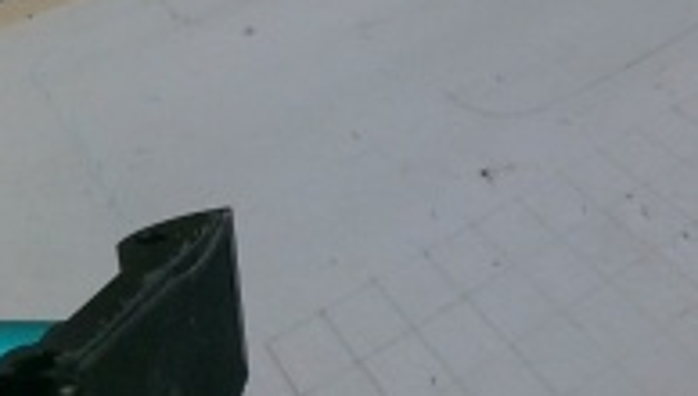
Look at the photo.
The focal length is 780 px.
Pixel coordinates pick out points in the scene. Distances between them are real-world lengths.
- How far would I have to move to get from the spot at pixel <613, 84> to the spot at pixel <253, 19> in a straight line? Answer in a sentence.
- My estimate is 17.7 cm.
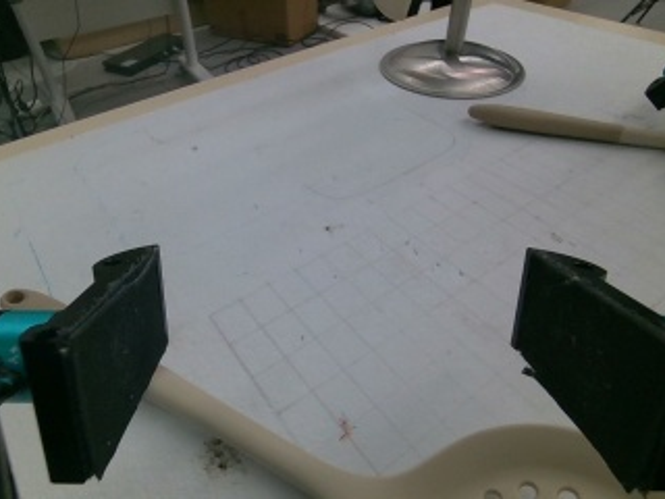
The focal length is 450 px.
- How far would I have to move to get from the spot at pixel <622, 383> to the spot at pixel <167, 277> in a straight line? Answer in a sentence.
- My estimate is 24.6 cm.
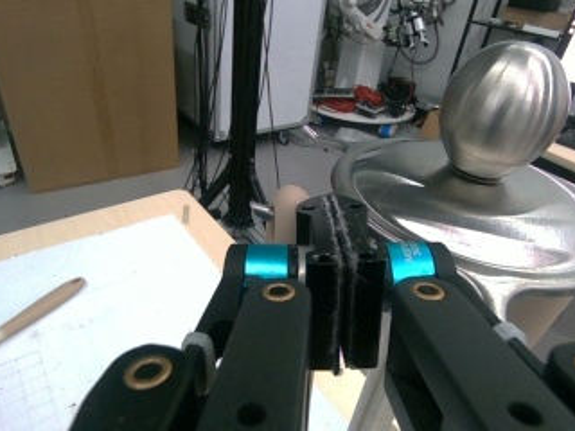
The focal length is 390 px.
- How far would I have to move to get from the spot at pixel <372, 99> to the spot at pixel <336, 101> in a straight line? Answer in a sentence.
- My estimate is 25.4 cm.
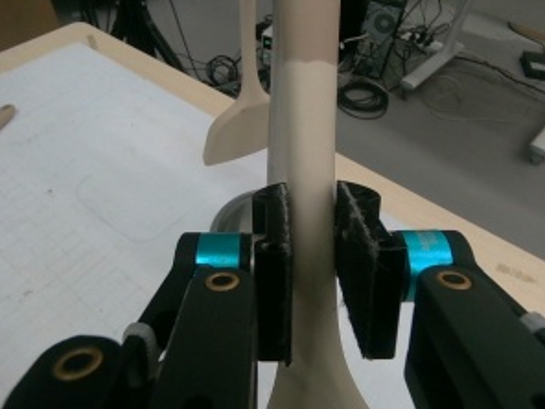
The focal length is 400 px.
- How far would I have to move to get from the spot at pixel <32, 19> to the spot at pixel <6, 78> in a straight line? Answer in a sentence.
- My estimate is 147.6 cm.
